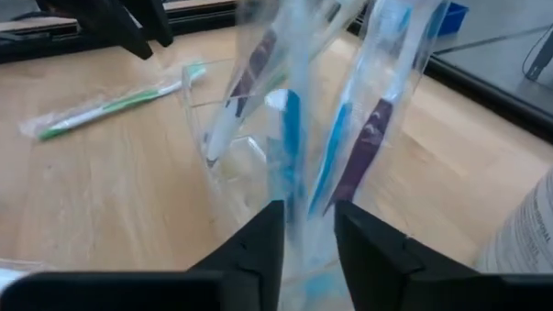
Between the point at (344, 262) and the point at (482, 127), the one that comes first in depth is the point at (344, 262).
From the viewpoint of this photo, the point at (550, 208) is 13.1cm away.
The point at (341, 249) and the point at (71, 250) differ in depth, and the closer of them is the point at (341, 249).
